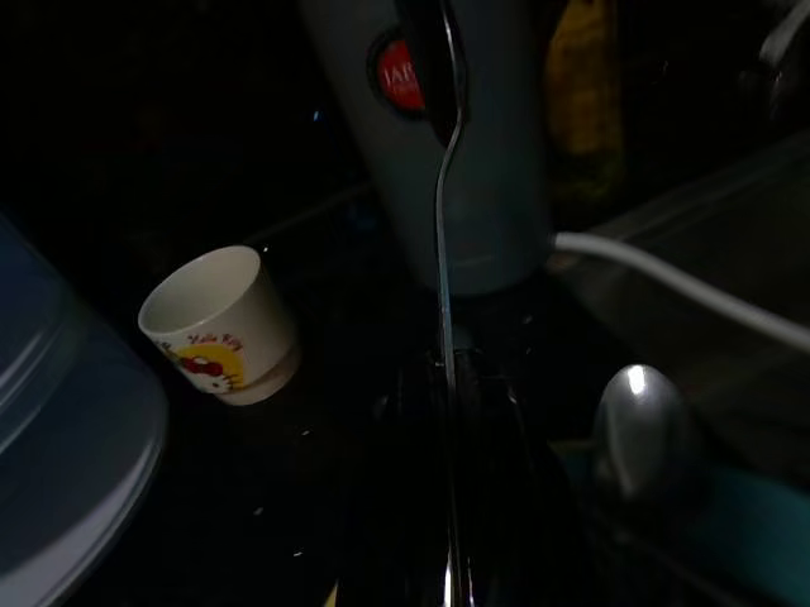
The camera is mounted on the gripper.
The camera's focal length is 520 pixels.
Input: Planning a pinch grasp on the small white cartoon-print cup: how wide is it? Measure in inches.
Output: 2.9
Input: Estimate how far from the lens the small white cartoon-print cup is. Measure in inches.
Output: 11.8
